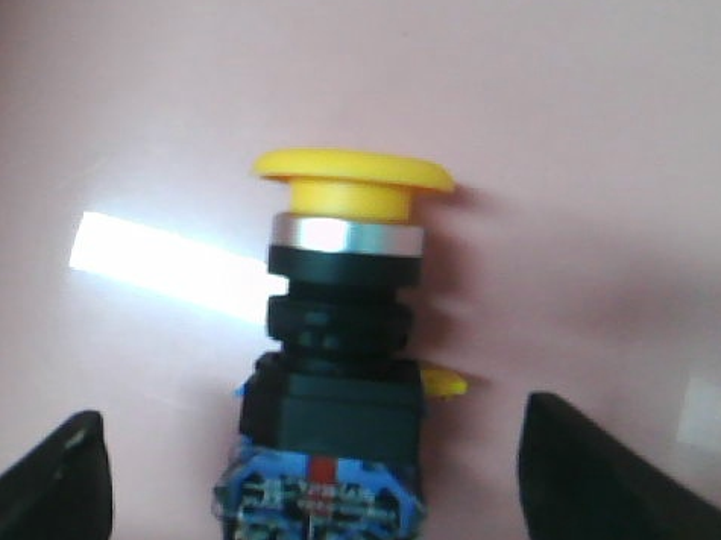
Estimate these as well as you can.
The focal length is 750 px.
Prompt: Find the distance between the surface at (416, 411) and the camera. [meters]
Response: 0.136

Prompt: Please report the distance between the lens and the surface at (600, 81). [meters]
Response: 0.165

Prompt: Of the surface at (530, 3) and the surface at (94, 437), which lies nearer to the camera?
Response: surface at (94, 437)

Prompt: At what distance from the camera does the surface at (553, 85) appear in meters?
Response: 0.165

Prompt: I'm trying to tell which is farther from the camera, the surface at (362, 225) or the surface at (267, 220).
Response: surface at (267, 220)

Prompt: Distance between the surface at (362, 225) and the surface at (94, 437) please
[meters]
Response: 0.058

